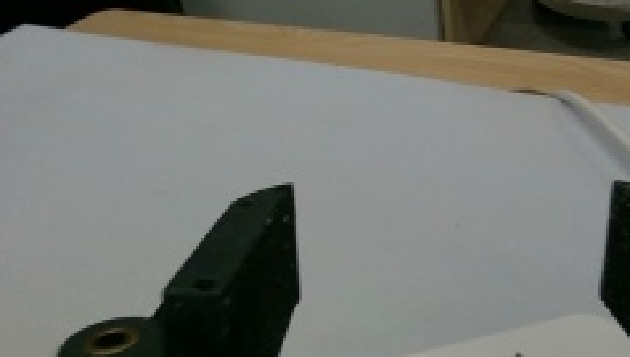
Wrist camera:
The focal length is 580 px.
Which one's nearer, the surface at column 385, row 186 or the surface at column 213, row 46?
=> surface at column 385, row 186
how far away is the surface at column 546, row 339 from the camera in this shot
(in inches) Digits only.
=> 7.8
For the log: distance between the surface at column 554, row 218 and the surface at column 583, row 318? (in inches) Digits only.
=> 3.5
Which of the surface at column 6, row 345 and the surface at column 496, row 286 is at the greater distance from the camera?
=> surface at column 6, row 345
Taking depth into account, what's the distance between the surface at column 546, row 339 and the surface at column 385, row 186? (in inches) Digits only.
=> 5.9
